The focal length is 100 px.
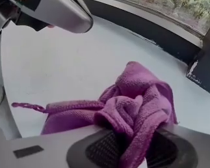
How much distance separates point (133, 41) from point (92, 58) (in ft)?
0.339

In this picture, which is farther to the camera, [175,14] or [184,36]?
[175,14]

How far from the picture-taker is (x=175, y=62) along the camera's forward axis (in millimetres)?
165

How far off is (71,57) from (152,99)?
161 mm

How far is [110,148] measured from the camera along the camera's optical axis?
0.079 meters

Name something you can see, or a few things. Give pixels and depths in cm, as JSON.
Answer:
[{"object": "crumpled purple cloth", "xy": [129, 107], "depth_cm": 9.1}]

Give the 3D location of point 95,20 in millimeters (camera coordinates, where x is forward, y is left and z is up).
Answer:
(268, 37, 189)

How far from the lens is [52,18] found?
0.085 m

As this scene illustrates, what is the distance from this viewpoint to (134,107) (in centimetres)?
9.1

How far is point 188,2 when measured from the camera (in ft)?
0.427

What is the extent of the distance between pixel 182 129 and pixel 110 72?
0.423 ft

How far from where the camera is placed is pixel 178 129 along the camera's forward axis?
0.203ft

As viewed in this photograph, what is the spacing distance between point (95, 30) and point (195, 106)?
0.276 metres

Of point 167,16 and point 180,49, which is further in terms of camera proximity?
point 167,16

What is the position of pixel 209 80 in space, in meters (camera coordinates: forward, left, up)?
(0.107, -0.176, -0.001)

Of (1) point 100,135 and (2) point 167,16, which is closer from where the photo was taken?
(1) point 100,135

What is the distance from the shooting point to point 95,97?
0.142 m

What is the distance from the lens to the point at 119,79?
0.114m
